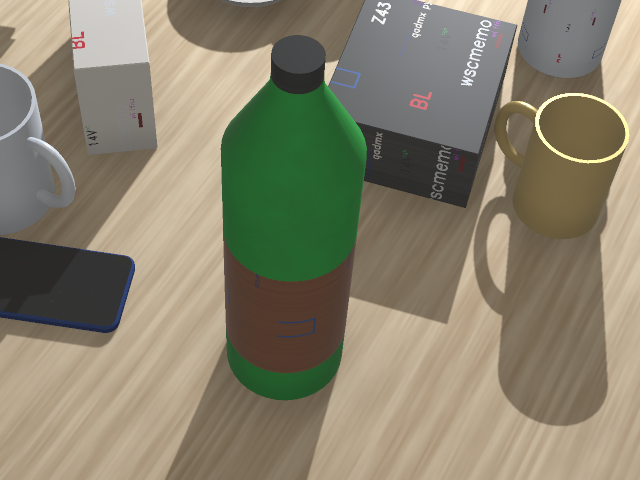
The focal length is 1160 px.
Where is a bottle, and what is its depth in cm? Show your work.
Pixel: (290, 226)
Opposite edges: (223, 217), (358, 217)
Size in pixels = 358 − 223 = 135 px
Physical size ≈ 8.4 cm
Depth = focal length × physical size / size in pixels = 1160 × 8.4 / 135 = 72.2 cm
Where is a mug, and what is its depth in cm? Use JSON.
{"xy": [26, 158], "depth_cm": 88.9}
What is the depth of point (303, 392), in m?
0.857
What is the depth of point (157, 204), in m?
0.964
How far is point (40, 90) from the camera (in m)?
1.034
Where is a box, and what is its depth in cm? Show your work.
Pixel: (423, 93)
Opposite edges: (333, 74), (492, 116)
Size in pixels = √((492 − 333)² + (116 − 74)²) = 164 px
Physical size ≈ 13.6 cm
Depth = focal length × physical size / size in pixels = 1160 × 13.6 / 164 = 96.2 cm
